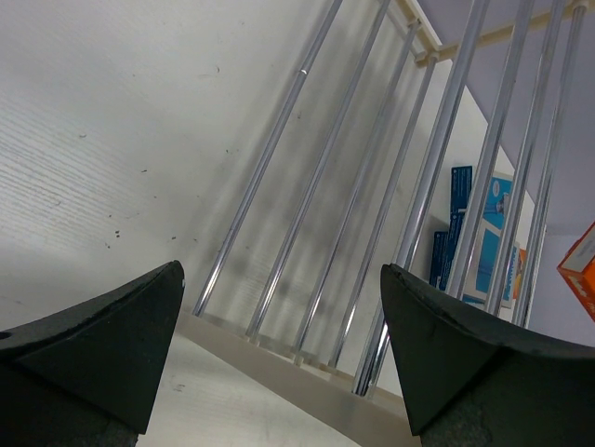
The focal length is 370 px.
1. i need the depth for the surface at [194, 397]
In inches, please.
The scene depth at the surface at [194, 397] is 12.1 inches.
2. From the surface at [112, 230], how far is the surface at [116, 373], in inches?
Measured point to point, the surface at [112, 230] and the surface at [116, 373] are 7.6 inches apart.
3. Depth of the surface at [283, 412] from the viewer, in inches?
From the look of it, the surface at [283, 412] is 14.7 inches from the camera.
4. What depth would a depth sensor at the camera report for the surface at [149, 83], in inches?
Seen from the camera, the surface at [149, 83] lies at a depth of 10.8 inches.
